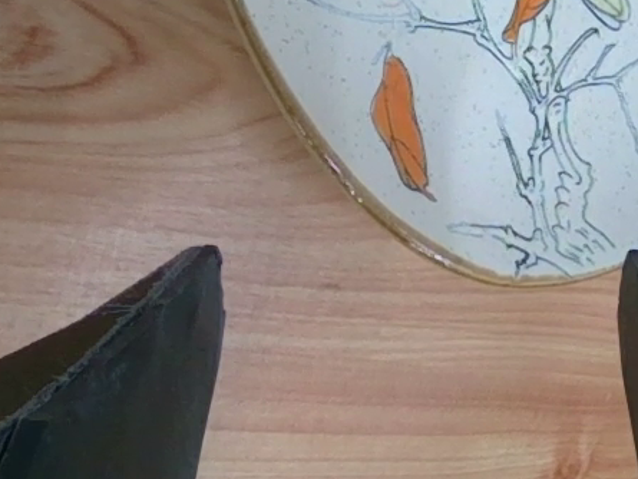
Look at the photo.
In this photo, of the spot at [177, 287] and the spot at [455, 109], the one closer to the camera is the spot at [177, 287].
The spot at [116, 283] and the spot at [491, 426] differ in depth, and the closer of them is the spot at [116, 283].
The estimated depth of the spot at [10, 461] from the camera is 3 in.
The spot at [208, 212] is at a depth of 8 in.
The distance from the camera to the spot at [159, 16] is 7 in.
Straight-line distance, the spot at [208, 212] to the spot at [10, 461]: 5 in.
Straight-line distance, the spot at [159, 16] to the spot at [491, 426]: 6 in.
